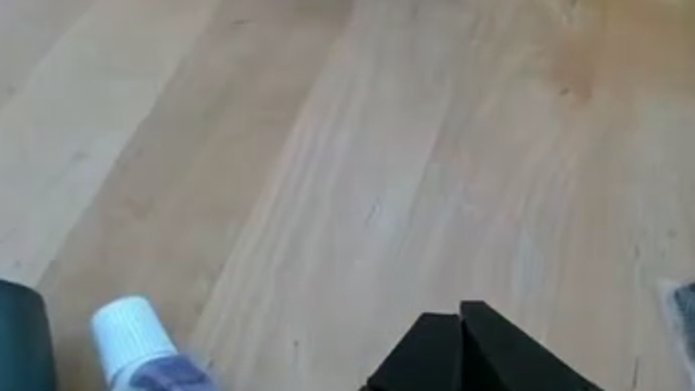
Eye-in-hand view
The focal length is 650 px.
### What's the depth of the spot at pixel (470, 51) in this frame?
That's 234 millimeters.

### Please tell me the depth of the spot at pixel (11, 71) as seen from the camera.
I'd estimate 233 millimeters.

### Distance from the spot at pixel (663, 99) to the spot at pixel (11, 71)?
My estimate is 226 millimeters.

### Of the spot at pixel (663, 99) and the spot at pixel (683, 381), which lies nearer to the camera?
The spot at pixel (683, 381) is nearer.

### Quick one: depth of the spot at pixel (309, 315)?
180 millimeters from the camera.

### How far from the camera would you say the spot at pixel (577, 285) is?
The depth is 182 millimeters.

